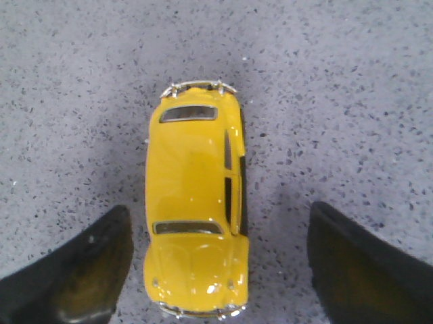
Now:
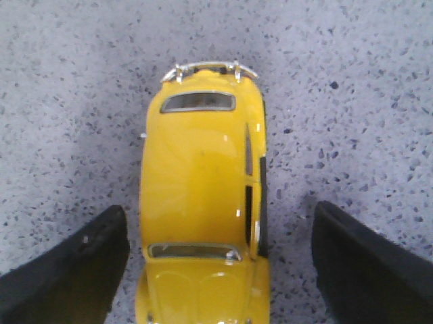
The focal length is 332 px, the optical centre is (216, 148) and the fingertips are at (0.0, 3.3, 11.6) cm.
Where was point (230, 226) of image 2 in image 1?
[214, 208]
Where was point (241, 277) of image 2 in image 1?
[224, 248]
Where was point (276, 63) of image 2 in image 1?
[252, 80]
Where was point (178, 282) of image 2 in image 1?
[177, 250]
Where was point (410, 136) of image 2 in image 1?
[359, 136]
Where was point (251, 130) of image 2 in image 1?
[230, 135]
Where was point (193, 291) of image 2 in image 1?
[187, 259]
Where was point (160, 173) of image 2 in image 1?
[160, 170]
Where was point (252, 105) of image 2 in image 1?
[231, 115]
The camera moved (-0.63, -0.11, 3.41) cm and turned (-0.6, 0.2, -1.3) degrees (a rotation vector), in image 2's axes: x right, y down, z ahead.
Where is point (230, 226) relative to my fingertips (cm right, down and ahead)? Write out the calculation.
Match in image 1: (214, 208)
Lens distortion: small
Without the rotation = (214, 208) rotated by (0.6, -0.2, 1.3) degrees = (212, 204)
Disparity in y = 204 - 226 = -22 px
Pixels from centre = 204 - 148 = 56 px
Depth = (focal length * move down - pixels from centre * move ahead) / disparity = (332 * (-0.11) - 56 * 3.41) / (-22) = (-36.52 - 190.96) / (-22) = -227.48 / (-22) = 10.3 cm
Right of the camera = (x - centre x) * depth / focal length = (230 - 216) * 10.3 / 332 = 0.4 cm
Down from the camera = (y - centre y) * depth / focal length = (226 - 148) * 10.3 / 332 = 2.4 cm
Offset = (right, down, depth) - fingertips = (0.4, 2.4, 10.3) - (0.0, 3.3, 11.6) = (0.4, -0.9, -1.3) cm
If I closed now, would that point be between the fingertips? maybe
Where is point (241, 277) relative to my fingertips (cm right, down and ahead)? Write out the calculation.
Match in image 1: (224, 248)
Lens distortion: small
Without the rotation = (224, 248) rotated by (0.6, -0.2, 1.3) degrees = (221, 244)
Disparity in y = 244 - 277 = -33 px
Pixels from centre = 244 - 148 = 96 px
Depth = (focal length * move down - pixels from centre * move ahead) / disparity = (332 * (-0.11) - 96 * 3.41) / (-33) = (-36.52 - 327.36) / (-33) = -363.88 / (-33) = 11.0 cm
Right of the camera = (x - centre x) * depth / focal length = (241 - 216) * 11.0 / 332 = 0.8 cm
Down from the camera = (y - centre y) * depth / focal length = (277 - 148) * 11.0 / 332 = 4.3 cm
Offset = (right, down, depth) - fingertips = (0.8, 4.3, 11.0) - (0.0, 3.3, 11.6) = (0.8, 1.0, -0.6) cm
If I closed now, would that point be between the fingertips? yes
